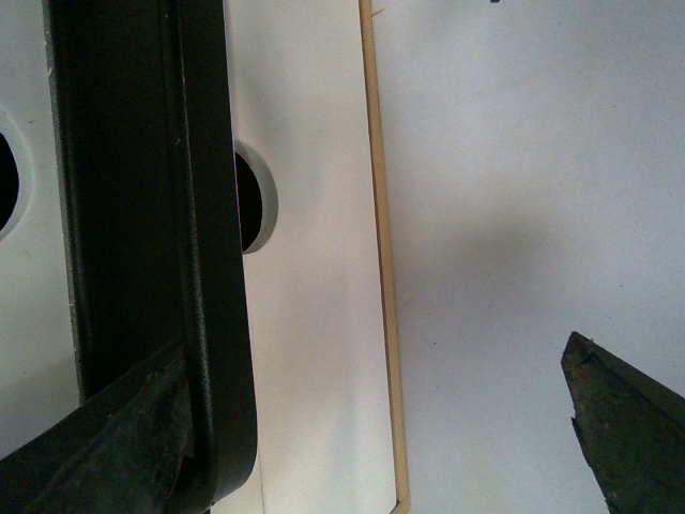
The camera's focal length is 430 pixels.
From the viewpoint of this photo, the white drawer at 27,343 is 8.8 centimetres away.
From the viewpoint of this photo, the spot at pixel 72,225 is 9.5 centimetres away.
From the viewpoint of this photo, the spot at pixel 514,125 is 20.0 centimetres away.
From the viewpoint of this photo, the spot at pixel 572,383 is 9.6 centimetres away.
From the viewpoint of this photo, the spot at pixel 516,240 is 20.4 centimetres away.
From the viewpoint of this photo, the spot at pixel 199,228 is 8.7 centimetres away.
